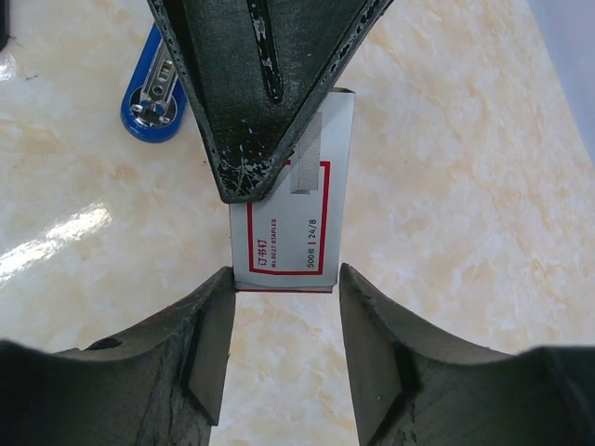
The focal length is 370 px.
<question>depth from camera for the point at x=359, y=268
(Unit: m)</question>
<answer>0.300 metres</answer>
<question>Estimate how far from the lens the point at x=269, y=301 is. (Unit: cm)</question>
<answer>26.4 centimetres</answer>
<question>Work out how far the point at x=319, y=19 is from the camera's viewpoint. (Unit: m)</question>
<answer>0.087 metres</answer>
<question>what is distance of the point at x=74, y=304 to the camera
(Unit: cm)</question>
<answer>21.3 centimetres</answer>
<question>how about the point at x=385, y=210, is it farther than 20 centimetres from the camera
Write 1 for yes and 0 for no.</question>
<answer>1</answer>
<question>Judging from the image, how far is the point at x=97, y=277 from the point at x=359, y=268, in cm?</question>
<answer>19.0 centimetres</answer>
